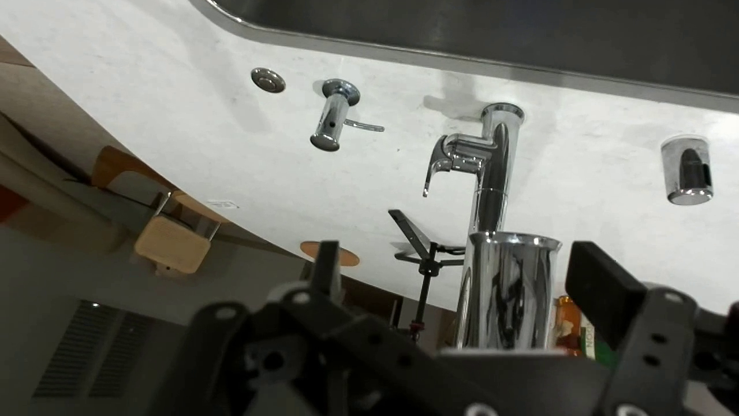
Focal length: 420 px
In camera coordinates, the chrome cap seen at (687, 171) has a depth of 47 cm.
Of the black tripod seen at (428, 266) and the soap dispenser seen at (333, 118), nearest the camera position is the soap dispenser.
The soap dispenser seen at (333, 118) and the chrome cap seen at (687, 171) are 40 cm apart.
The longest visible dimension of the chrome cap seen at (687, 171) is 8 cm.
